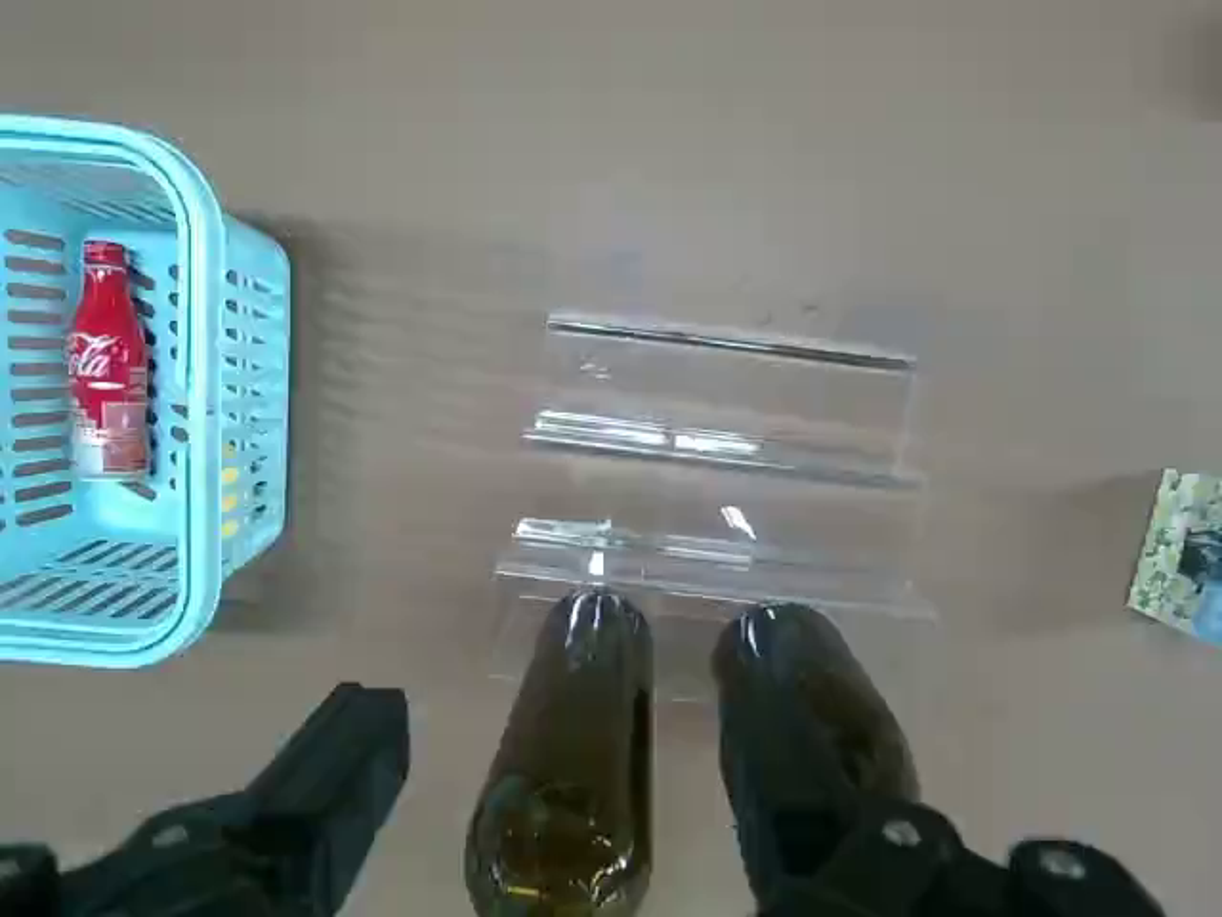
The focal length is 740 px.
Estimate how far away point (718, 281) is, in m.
0.585
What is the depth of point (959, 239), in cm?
57.5
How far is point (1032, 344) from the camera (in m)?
0.586
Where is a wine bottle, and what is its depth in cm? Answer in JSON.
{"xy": [558, 839], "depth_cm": 26.1}
